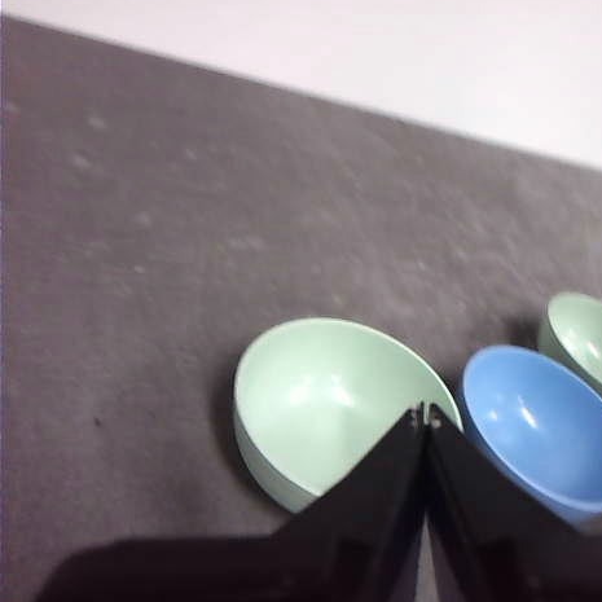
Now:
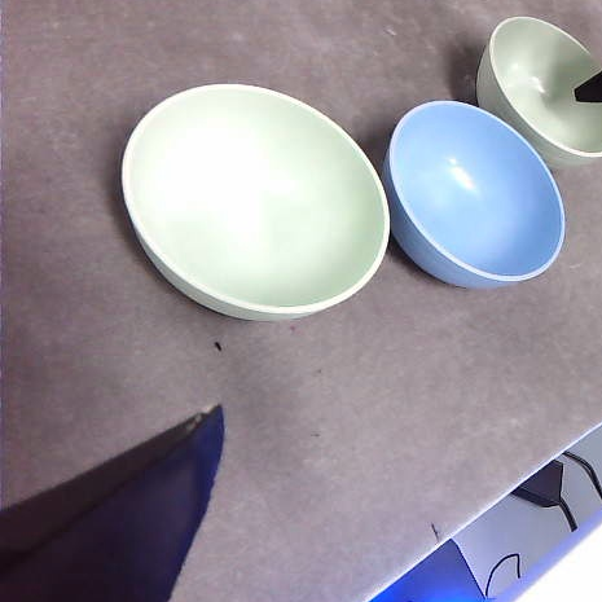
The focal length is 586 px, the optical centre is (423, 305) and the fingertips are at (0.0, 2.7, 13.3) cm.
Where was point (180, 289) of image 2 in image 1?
[264, 487]
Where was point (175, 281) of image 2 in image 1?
[262, 476]
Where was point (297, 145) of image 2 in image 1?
[382, 374]
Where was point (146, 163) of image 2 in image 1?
[255, 374]
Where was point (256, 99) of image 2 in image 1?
[352, 332]
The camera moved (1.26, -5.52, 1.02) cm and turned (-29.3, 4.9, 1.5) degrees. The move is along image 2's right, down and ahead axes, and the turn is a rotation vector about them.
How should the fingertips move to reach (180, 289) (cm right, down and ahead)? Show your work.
Match in image 1: (264, 487)
Lens distortion: small
Without the rotation = (264, 487) rotated by (29.3, -4.9, -1.5) degrees = (214, 185)
Shift in y = 185 - 289 = -104 px
Pixels from centre = 185 - 305 = -120 px
Depth = (focal length * move down - pixels from centre * move ahead) / shift = (586 * (-5.52) - (-120) * 1.02) / (-104) = (-3234.72 - (-122.4)) / (-104) = -3112.32 / (-104) = 29.9 cm
Right of the camera = (x - centre x) * depth / focal length = (180 - 423) * 29.9 / 586 = -12.4 cm
Down from the camera = (y - centre y) * depth / focal length = (289 - 305) * 29.9 / 586 = -0.8 cm
Offset = (right, down, depth) - fingertips = (-12.4, -0.8, 29.9) - (0.0, 2.7, 13.3) = (-12.4, -3.5, 16.6) cm
Is that point where the fingertips would close? no
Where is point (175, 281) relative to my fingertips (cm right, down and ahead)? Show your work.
Match in image 1: (262, 476)
Lens distortion: small
Without the rotation = (262, 476) rotated by (29.3, -4.9, -1.5) degrees = (210, 175)
Shift in y = 175 - 281 = -106 px
Pixels from centre = 175 - 305 = -130 px
Depth = (focal length * move down - pixels from centre * move ahead) / shift = (586 * (-5.52) - (-130) * 1.02) / (-106) = (-3234.72 - (-132.6)) / (-106) = -3102.12 / (-106) = 29.3 cm
Right of the camera = (x - centre x) * depth / focal length = (175 - 423) * 29.3 / 586 = -12.4 cm
Down from the camera = (y - centre y) * depth / focal length = (281 - 305) * 29.3 / 586 = -1.2 cm
Offset = (right, down, depth) - fingertips = (-12.4, -1.2, 29.3) - (0.0, 2.7, 13.3) = (-12.4, -3.9, 16.0) cm
Is that point where the fingertips would close? no
